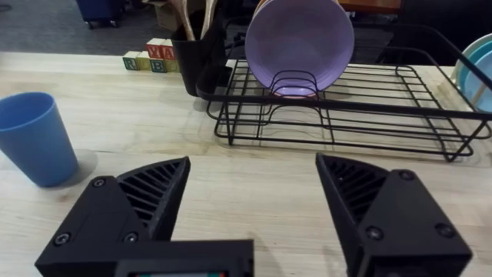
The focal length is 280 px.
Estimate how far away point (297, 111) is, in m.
0.491
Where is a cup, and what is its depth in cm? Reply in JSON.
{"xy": [38, 138], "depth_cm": 31.1}
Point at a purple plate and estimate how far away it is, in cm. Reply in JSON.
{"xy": [299, 45], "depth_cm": 47.9}
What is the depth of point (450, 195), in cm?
35.5
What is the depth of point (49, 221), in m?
0.324
